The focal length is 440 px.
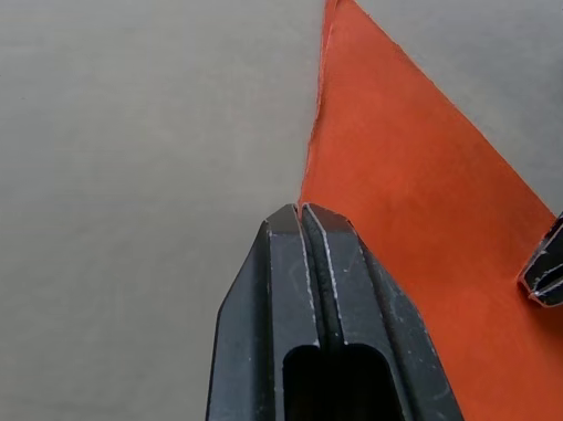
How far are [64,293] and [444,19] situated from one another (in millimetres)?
151

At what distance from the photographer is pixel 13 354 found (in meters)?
0.086

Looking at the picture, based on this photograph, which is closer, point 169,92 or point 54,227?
point 54,227

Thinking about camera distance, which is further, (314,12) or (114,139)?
(314,12)

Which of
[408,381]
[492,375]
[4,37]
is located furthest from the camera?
[4,37]

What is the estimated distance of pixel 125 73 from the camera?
12.1 cm

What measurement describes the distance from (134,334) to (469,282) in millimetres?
77

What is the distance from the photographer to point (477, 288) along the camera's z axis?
105mm

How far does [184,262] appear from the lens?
0.329 ft

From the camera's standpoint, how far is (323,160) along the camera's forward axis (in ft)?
0.384

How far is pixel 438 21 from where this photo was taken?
0.155 m

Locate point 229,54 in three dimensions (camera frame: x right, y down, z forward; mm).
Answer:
(-16, -48, 132)

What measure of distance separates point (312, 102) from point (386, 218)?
4.2 centimetres

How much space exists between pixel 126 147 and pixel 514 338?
0.339 feet

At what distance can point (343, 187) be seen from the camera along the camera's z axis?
0.369 feet

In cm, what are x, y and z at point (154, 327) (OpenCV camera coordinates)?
(-2.7, 2.5, 9.2)

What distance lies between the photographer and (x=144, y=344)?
90 mm

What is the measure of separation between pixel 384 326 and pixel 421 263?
0.153 feet

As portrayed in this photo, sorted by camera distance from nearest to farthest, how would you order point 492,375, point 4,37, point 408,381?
point 408,381, point 492,375, point 4,37

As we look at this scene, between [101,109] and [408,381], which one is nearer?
[408,381]

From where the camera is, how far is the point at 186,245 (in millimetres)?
103

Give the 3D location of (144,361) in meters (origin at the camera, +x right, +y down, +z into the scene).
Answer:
(-0.028, 0.031, 0.088)

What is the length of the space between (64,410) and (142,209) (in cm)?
4.5
